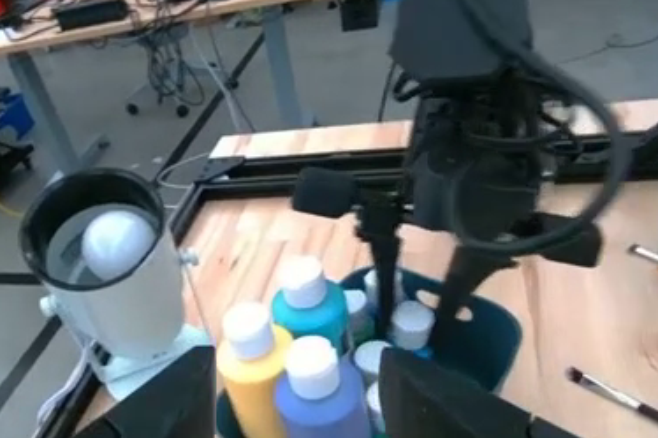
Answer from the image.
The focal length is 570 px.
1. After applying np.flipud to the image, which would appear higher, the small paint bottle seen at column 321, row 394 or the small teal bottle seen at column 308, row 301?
the small paint bottle
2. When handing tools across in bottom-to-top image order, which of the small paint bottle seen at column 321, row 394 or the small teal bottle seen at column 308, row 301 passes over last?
the small teal bottle
